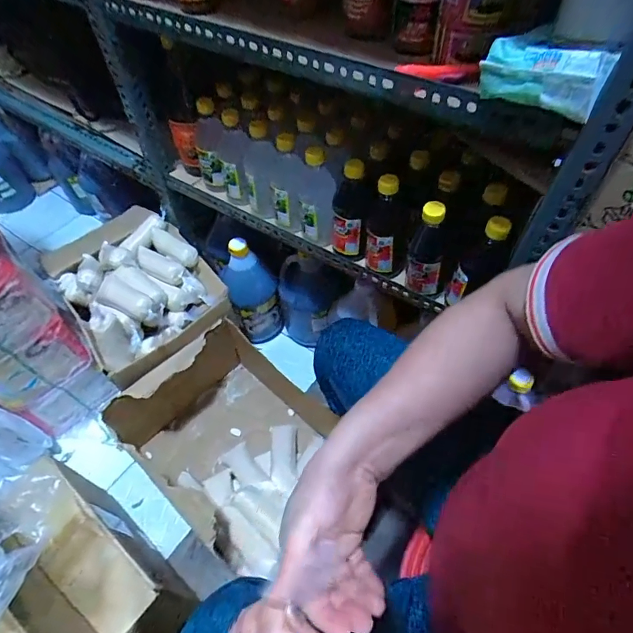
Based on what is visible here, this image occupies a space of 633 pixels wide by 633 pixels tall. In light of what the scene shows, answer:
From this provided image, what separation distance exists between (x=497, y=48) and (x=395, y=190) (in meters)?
0.24

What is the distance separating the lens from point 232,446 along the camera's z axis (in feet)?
3.12

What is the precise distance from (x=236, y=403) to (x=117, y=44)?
2.382 ft

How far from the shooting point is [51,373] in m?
0.87

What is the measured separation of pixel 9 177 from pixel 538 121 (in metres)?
1.61

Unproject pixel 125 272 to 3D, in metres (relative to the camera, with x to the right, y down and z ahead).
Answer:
(-0.395, -0.090, 0.903)

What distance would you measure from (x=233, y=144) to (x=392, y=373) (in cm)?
55.0

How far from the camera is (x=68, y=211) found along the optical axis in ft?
5.03

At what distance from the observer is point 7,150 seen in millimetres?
1385

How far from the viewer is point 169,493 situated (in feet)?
2.31

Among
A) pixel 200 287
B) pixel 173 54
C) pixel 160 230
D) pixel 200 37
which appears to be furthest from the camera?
pixel 160 230

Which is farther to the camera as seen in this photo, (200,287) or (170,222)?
(170,222)

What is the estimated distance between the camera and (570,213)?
440 mm

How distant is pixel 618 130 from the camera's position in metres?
0.37

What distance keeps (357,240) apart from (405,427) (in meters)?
0.41

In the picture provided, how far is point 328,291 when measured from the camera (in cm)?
90.1

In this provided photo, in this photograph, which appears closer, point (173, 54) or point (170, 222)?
point (173, 54)

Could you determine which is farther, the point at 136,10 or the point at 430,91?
the point at 136,10

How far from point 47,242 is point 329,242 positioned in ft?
4.26

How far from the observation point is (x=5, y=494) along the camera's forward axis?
481 millimetres

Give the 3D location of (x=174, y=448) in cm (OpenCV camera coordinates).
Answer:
(-30.6, 28.5, 93.9)

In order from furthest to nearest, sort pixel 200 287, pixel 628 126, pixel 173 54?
pixel 200 287
pixel 173 54
pixel 628 126

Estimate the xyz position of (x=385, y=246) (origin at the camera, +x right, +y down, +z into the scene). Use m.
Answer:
(0.105, -0.107, 0.667)
